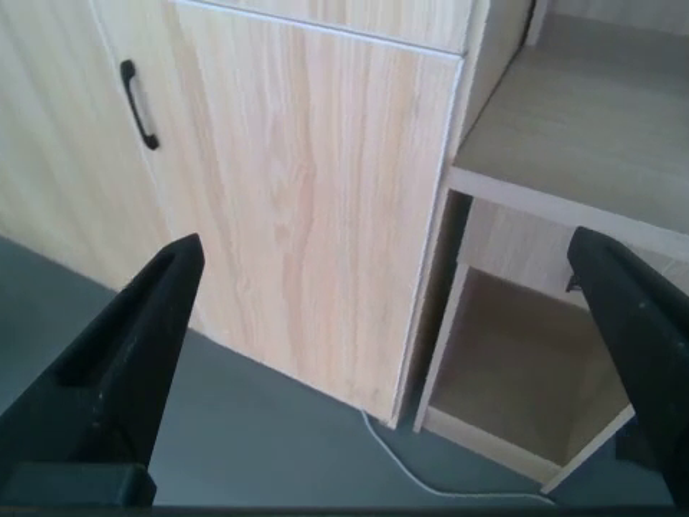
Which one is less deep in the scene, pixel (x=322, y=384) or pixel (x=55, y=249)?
pixel (x=322, y=384)
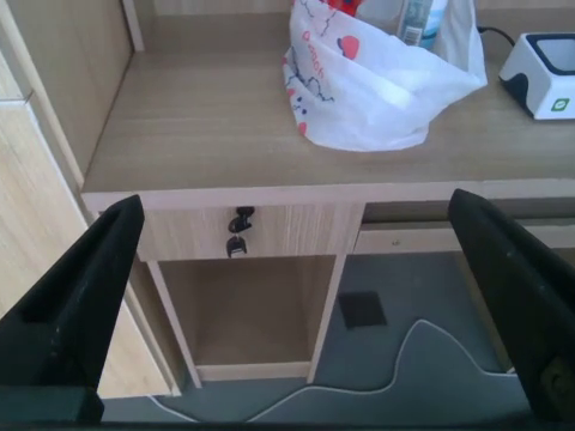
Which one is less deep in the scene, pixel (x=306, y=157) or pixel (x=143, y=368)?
pixel (x=306, y=157)
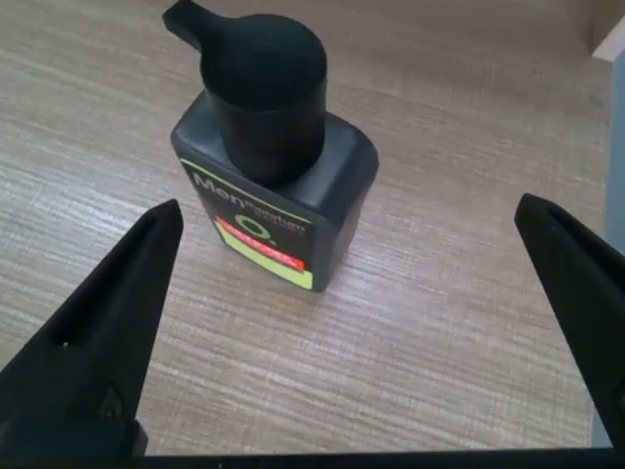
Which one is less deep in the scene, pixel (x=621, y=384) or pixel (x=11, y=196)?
pixel (x=621, y=384)
